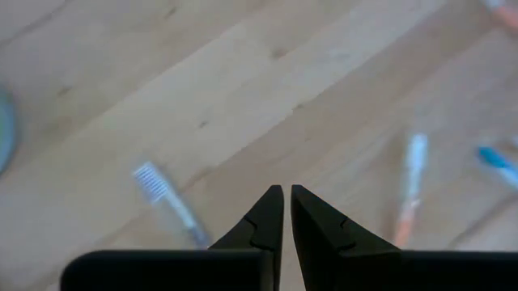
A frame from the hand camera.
> gripper to the white-headed toothbrush at (155, 182): go left or go right?
Left
> What is the remaining forward travel for the fingers to reach the white-headed toothbrush at (155, 182)?
About 10.0 cm
